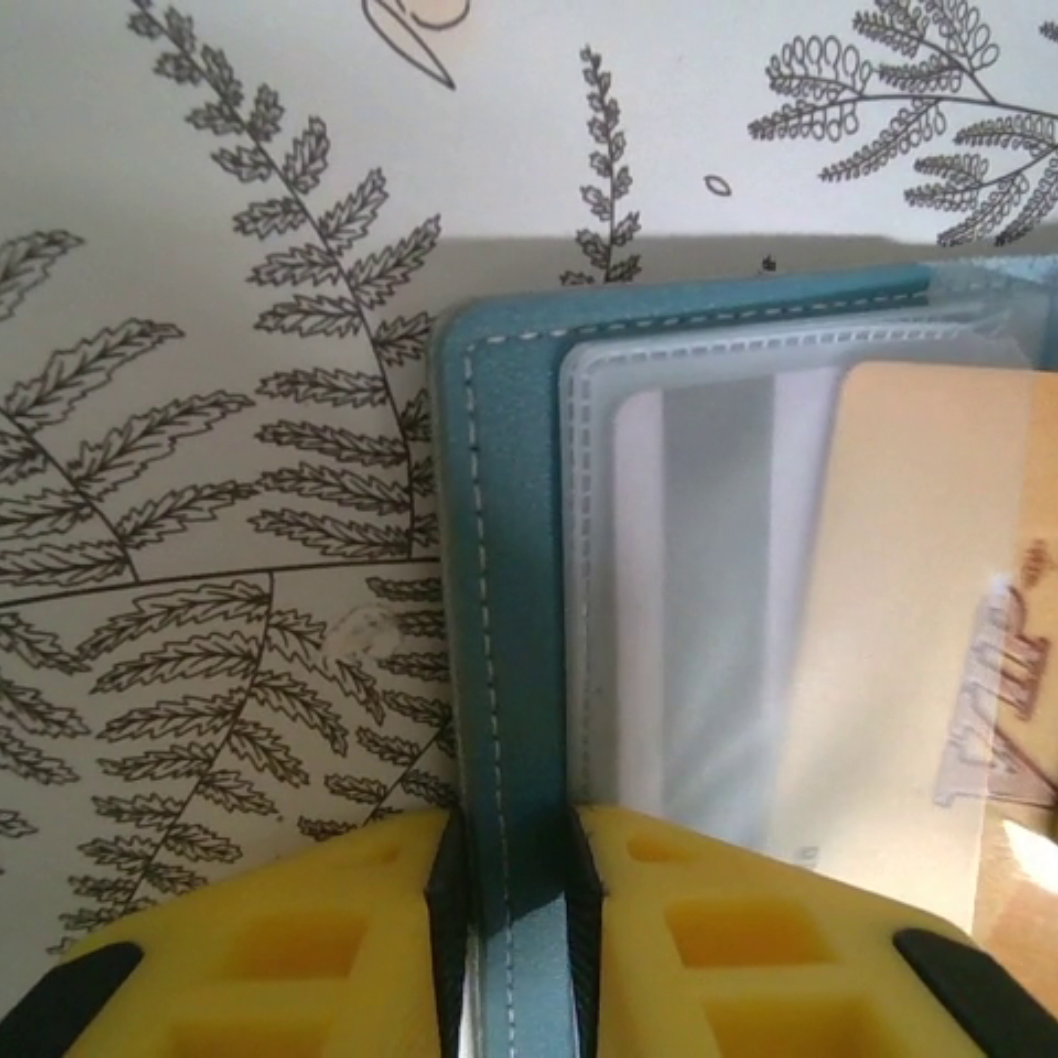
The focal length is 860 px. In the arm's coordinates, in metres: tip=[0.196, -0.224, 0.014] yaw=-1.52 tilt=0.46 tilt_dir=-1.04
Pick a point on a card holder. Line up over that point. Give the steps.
Card holder: pixel (505, 574)
Where the gripper would land: (517, 844)
Gap right in the image ≈ -0.002 m
Gap up in the image ≈ 0.032 m
Image right, in the arm's axes = (cos(yaw), sin(yaw)) = (cos(-1.52), sin(-1.52)) = (0.051, -0.999)
Image up, in the arm's axes = (-sin(yaw), cos(yaw)) = (0.999, 0.051)
Move = gap right × image right + gap up × image up = -0.002 × (0.051, -0.999) + 0.032 × (0.999, 0.051) = (0.032, 0.004) m
Target = tip + move = (0.196, -0.224) + (0.032, 0.004) = (0.228, -0.220) m
Distance to move = √(0.032² + 0.004²) = 0.032 m
Already lined up (within 0.02 m)? 0.032 ≥ 0.02, so no
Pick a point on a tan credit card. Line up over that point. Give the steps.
Tan credit card: pixel (957, 640)
Where the gripper would land: (517, 844)
Gap right in the image ≈ 0.051 m
Gap up in the image ≈ 0.018 m
Image right, in the arm's axes = (cos(yaw), sin(yaw)) = (cos(-1.52), sin(-1.52)) = (0.051, -0.999)
Image up, in the arm's axes = (-sin(yaw), cos(yaw)) = (0.999, 0.051)
Move = gap right × image right + gap up × image up = 0.051 × (0.051, -0.999) + 0.018 × (0.999, 0.051) = (0.021, -0.050) m
Target = tip + move = (0.196, -0.224) + (0.021, -0.050) = (0.217, -0.274) m
Distance to move = √(0.021² + (-0.050)²) = 0.054 m
Already lined up (within 0.02 m)? 0.054 ≥ 0.02, so no
